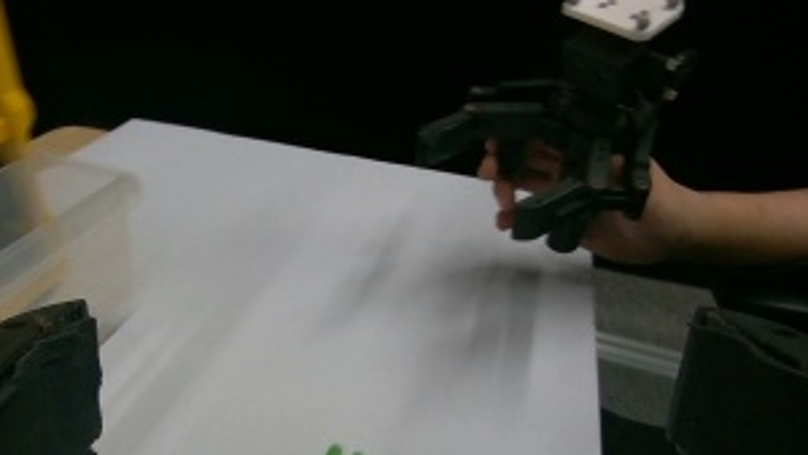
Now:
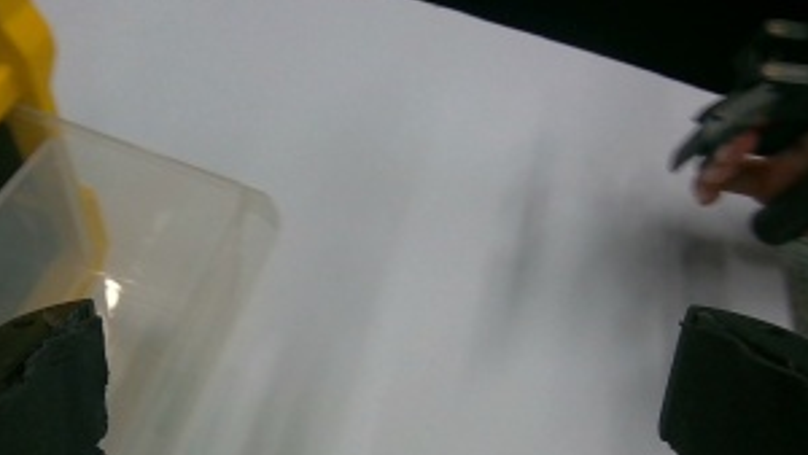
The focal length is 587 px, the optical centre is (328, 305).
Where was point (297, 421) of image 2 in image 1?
[176, 359]
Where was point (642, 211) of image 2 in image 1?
[477, 252]
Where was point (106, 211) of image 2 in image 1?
[55, 212]
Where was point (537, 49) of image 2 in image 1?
[413, 170]
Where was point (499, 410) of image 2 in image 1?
[332, 358]
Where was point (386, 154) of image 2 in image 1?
[282, 226]
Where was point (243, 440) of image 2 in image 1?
[134, 368]
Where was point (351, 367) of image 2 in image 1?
[224, 333]
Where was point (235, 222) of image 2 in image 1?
[111, 184]
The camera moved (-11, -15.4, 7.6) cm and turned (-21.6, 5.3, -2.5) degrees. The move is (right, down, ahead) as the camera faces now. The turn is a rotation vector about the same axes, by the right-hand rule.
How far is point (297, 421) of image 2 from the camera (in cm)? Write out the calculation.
Same point in image 1: (176, 359)
Lens distortion: small
Corrected for the turn = (176, 359) rotated by (21.6, -5.3, 2.5) degrees = (111, 122)
Parallax in y = 122 − 421 = -299 px
Pixels from centre = 122 − 305 = -183 px
Depth = (focal length × move down − pixels from centre × move ahead) ÷ parallax = (587 × (-15.4) − (-183) × 7.6) ÷ (-299) = (-9039.8 − (-1390.8)) ÷ (-299) = -7649 ÷ (-299) = 25.6 cm
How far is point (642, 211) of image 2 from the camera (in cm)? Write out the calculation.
Same point in image 1: (477, 252)
Lens distortion: small
Corrected for the turn = (477, 252) rotated by (21.6, -5.3, 2.5) degrees = (441, 19)
Parallax in x = 441 − 642 = -201 px
Pixels from centre = 441 − 328 = 113 px
Depth = (focal length × move right − pixels from centre × move ahead) ÷ parallax = (587 × (-11) − 113 × 7.6) ÷ (-201) = (-6457 − 858.8) ÷ (-201) = -7315.8 ÷ (-201) = 36.4 cm
